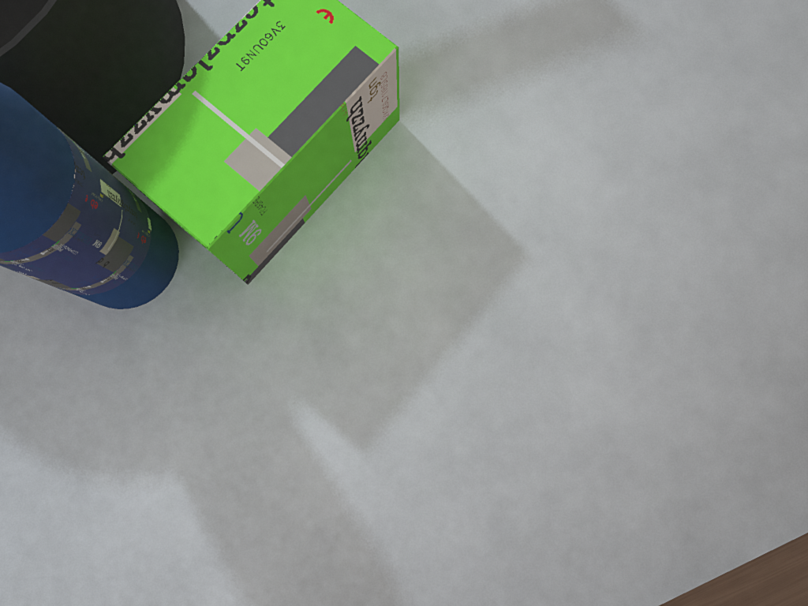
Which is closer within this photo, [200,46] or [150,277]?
[150,277]

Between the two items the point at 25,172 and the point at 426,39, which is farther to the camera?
the point at 426,39

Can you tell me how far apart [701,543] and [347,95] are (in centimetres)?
28.8

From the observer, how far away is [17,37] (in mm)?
253

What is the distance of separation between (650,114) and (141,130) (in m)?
0.28

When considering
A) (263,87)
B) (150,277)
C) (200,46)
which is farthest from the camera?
(200,46)

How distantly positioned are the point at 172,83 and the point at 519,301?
23.6 centimetres

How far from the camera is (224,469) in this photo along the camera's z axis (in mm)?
334

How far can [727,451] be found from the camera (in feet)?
1.10

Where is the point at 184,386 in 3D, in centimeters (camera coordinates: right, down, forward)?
(-11.9, 4.5, 34.2)

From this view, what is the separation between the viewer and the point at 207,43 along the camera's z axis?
0.38 m

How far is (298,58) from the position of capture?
29.8cm

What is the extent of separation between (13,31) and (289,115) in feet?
0.70

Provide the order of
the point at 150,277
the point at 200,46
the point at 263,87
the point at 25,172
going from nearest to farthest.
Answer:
1. the point at 25,172
2. the point at 263,87
3. the point at 150,277
4. the point at 200,46

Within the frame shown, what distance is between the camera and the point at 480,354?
34.6cm

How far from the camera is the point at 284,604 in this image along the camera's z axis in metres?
0.32

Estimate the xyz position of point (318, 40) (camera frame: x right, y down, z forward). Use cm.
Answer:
(-4.1, -12.5, 29.9)

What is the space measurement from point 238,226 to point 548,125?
19.3 centimetres

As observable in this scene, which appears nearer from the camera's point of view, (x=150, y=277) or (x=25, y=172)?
(x=25, y=172)

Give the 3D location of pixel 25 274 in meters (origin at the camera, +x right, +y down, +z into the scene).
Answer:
(-0.162, -0.012, 0.271)

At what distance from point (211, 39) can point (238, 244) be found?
15.7 centimetres

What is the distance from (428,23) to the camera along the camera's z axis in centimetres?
38.4

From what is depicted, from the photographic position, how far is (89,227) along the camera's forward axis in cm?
26.1
